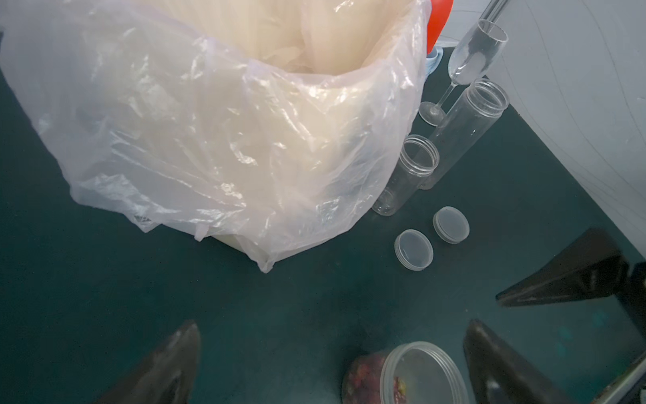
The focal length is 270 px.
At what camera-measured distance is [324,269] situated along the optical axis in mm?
352

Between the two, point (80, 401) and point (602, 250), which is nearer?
point (602, 250)

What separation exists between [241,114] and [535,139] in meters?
0.742

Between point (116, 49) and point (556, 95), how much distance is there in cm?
85.2

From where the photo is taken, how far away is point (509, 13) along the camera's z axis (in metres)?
0.684

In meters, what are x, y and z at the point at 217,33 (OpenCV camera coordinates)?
(-0.111, -0.166, 0.277)

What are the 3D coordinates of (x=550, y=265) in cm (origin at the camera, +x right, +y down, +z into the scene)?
(16.5, 4.3, 19.3)

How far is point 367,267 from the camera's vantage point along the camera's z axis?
0.367 m

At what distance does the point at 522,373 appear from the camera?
71 millimetres

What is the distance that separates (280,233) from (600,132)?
2.557 feet

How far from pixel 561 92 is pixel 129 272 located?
0.898 m

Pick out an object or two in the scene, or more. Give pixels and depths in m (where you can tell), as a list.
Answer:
- lined bin (200, 120): 0.109 m
- short wide jar (408, 390)

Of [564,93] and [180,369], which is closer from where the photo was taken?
[180,369]

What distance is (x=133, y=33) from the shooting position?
10.1 centimetres

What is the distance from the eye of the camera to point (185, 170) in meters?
0.116

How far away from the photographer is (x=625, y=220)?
556 mm

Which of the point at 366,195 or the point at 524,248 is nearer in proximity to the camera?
the point at 366,195

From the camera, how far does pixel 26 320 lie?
0.264m
